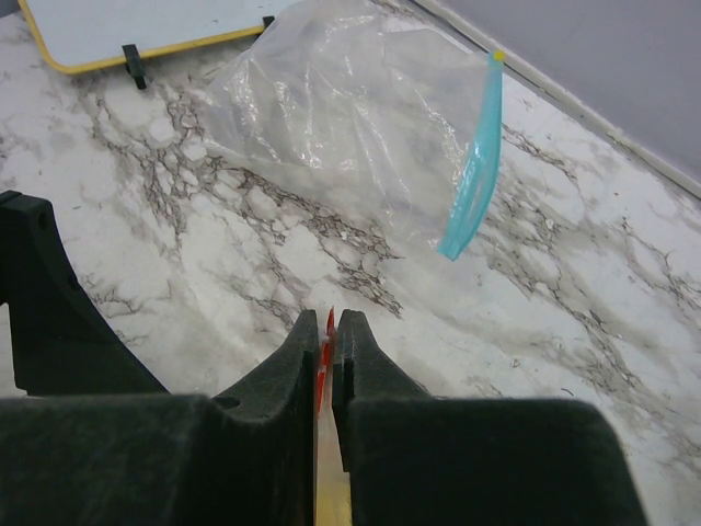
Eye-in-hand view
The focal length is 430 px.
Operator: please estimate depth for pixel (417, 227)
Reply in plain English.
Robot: Pixel (417, 227) is at a depth of 33.4 centimeters.
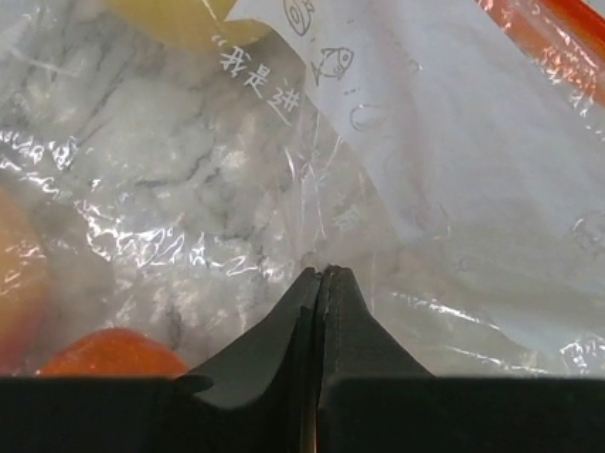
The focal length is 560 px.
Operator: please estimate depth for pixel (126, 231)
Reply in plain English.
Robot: Pixel (126, 231) is at a depth of 19.5 centimeters.
